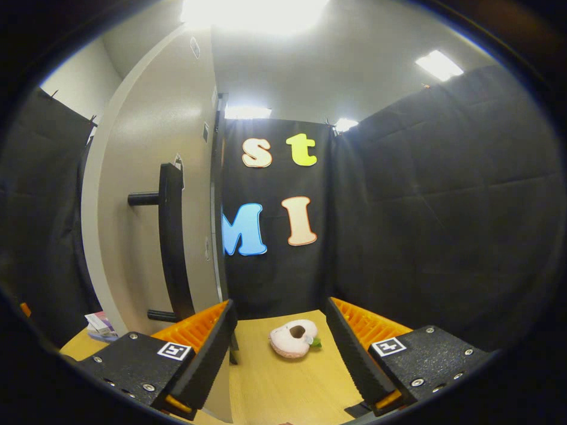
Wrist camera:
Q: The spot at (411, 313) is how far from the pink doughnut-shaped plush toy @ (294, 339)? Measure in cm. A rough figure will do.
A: 52
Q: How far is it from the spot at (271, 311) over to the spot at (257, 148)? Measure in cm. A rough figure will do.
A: 106
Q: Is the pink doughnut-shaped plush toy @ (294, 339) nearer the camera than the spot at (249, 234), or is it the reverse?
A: pink doughnut-shaped plush toy @ (294, 339)
